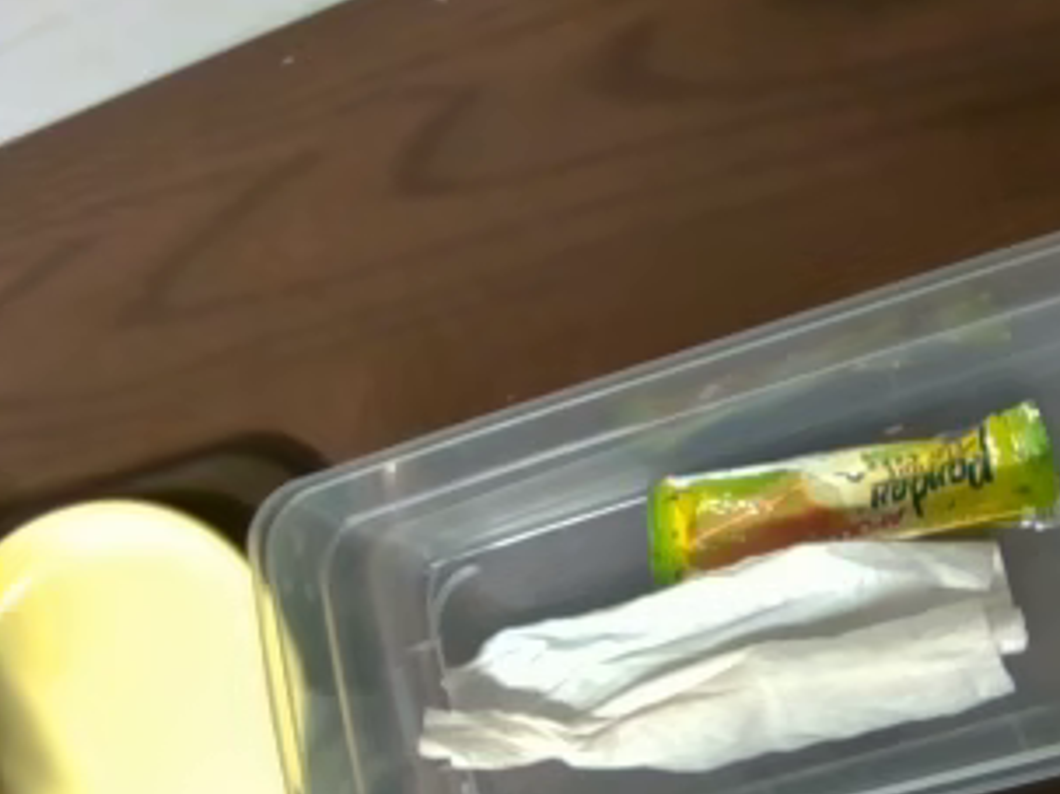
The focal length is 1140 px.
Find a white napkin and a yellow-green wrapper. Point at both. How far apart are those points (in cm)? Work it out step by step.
White napkin: at (830, 641), depth ≈ 35.9 cm
Yellow-green wrapper: at (970, 477), depth ≈ 36.4 cm
Offset in the image plane ≈ 7.0 cm
Depth offset = 36.4 - 35.9 = 0.5 cm
Total distance = sqrt(offset in the image plane^2 + depth offset^2) = sqrt(7.0^2 + 0.5^2) = 7.0 cm
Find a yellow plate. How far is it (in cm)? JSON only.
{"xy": [85, 736], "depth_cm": 46.2}
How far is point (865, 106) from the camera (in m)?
0.419
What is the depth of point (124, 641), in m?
0.463
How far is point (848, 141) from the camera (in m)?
0.419
